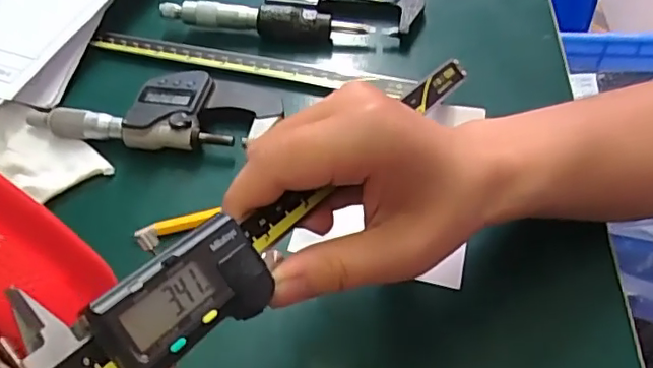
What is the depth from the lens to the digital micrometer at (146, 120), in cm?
36.3
